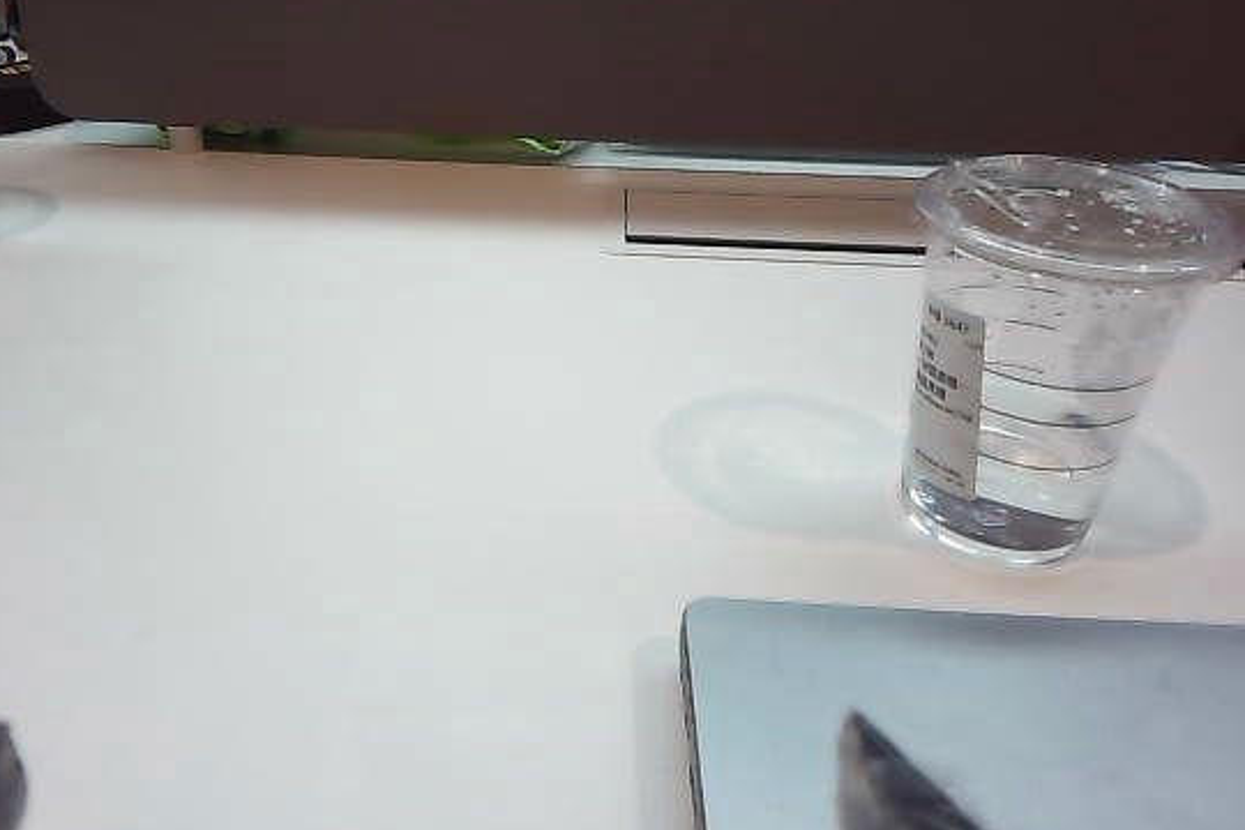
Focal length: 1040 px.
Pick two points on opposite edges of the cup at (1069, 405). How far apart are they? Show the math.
Actual size ≈ 13.5 cm
Edge pixels: (1062, 554), (1082, 163)
Apparent size = √((1082 − 1062)² + (554 − 163)²) = 392 px
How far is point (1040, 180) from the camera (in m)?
0.35
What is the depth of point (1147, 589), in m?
0.36
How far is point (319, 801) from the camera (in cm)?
27.7
